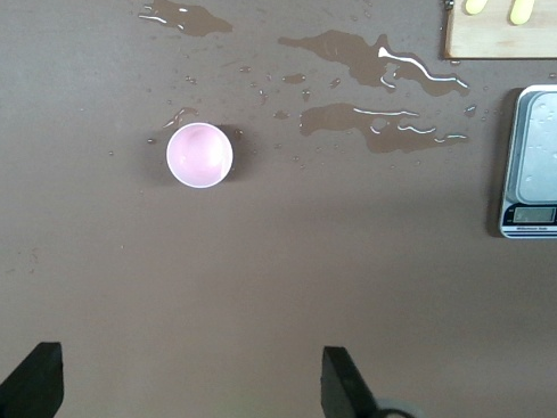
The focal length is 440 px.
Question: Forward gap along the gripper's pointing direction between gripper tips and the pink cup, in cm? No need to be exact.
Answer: 41 cm

